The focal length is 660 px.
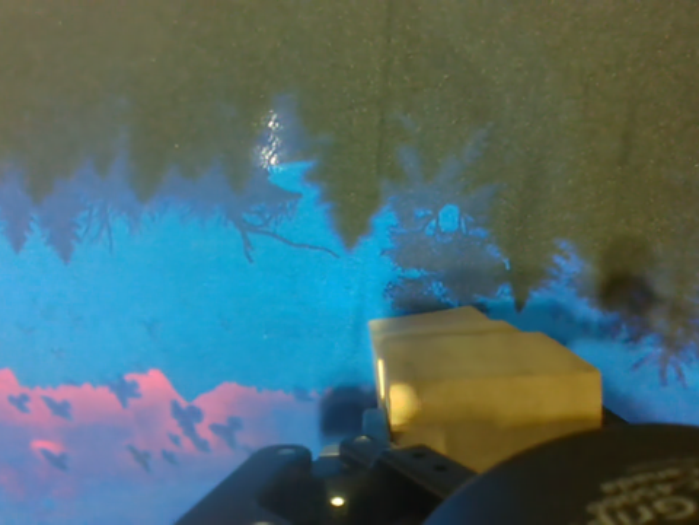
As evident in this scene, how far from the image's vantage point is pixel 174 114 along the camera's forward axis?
1.126ft

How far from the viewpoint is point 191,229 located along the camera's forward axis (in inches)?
13.71

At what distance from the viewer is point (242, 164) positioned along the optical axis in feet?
1.137

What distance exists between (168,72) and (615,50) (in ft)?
0.772

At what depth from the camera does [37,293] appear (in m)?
0.347

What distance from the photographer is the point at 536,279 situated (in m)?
0.357

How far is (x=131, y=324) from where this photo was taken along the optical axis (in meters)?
0.350

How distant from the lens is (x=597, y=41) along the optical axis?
34.9 cm

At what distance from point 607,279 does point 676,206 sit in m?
0.055

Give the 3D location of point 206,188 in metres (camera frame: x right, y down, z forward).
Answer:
(-0.075, -0.038, 0.347)

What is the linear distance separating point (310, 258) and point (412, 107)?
9.7cm

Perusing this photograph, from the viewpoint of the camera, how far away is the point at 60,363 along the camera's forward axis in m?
0.350

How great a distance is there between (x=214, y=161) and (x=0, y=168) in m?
0.107

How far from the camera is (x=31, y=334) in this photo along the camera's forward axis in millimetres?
348

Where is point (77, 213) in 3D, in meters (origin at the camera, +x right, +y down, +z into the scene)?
(-0.140, -0.025, 0.345)

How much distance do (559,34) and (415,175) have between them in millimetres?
107

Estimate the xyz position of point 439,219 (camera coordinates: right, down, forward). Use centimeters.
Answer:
(4.8, -2.3, 35.2)

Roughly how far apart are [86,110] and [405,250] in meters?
0.179
